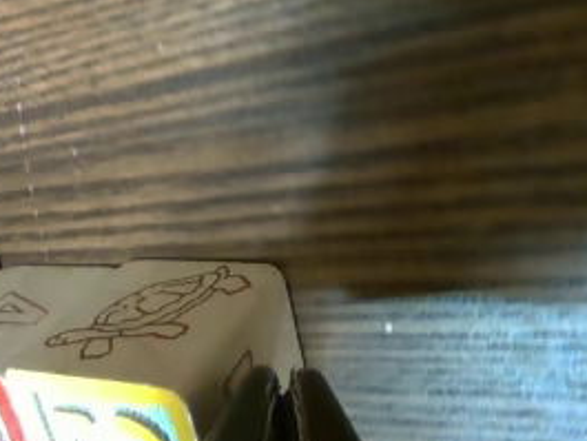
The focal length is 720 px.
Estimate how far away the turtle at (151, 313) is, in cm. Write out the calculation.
Actual size ~ 3.0 cm
Opposite edges: (44, 341), (246, 289)
Size in pixels = sqrt((246 - 44)**2 + (341 - 289)**2) = 209 px
Depth = focal length * actual size / size in pixels = 720 * 3.0 / 209 = 10.3 cm
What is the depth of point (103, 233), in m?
0.125
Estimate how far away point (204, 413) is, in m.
0.090
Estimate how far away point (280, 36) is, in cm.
9.8
